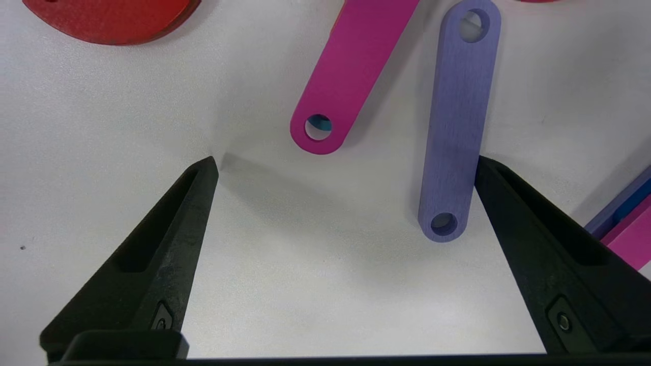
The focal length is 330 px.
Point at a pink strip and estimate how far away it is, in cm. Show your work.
Location: (351, 71)
Edges: (321, 53), (375, 82)
Size in pixels = √((375 - 321)² + (82 - 53)²) = 61 px
Actual size ≈ 2.0 cm
Distance = focal length × actual size / size in pixels = 330 × 2.0 / 61 = 10.8 cm
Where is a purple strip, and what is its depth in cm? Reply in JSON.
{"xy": [458, 127], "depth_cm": 11.7}
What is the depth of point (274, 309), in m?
0.151
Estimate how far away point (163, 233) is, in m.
0.086
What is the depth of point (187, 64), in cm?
11.6
